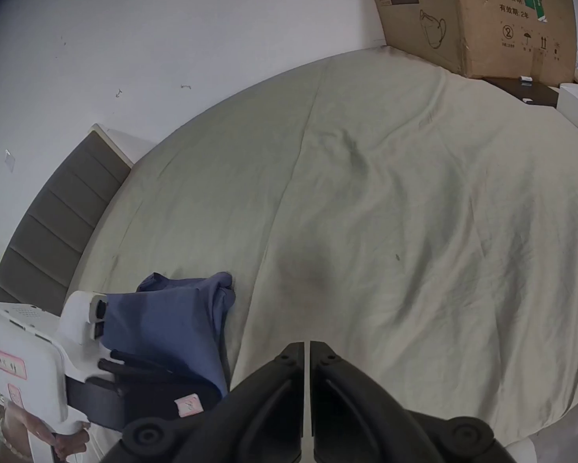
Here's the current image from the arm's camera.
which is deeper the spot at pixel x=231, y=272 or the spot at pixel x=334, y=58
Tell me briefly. Looks like the spot at pixel x=334, y=58.
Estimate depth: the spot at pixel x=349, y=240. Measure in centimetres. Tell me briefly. 21.1 cm.
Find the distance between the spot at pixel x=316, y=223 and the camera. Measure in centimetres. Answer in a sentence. I'd estimate 23.9 cm.
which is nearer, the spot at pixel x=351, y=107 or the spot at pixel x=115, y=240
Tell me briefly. The spot at pixel x=351, y=107, I think.
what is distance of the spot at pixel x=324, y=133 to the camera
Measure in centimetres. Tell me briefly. Somewhere near 34.8 cm.
